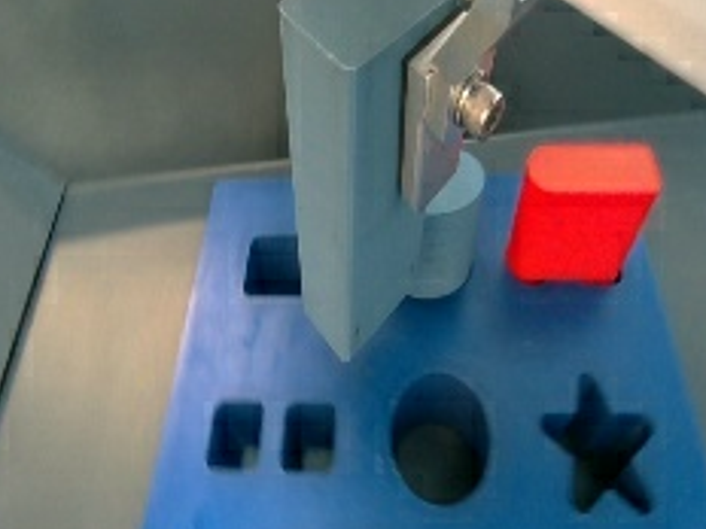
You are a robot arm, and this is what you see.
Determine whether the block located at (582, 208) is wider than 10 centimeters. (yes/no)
No
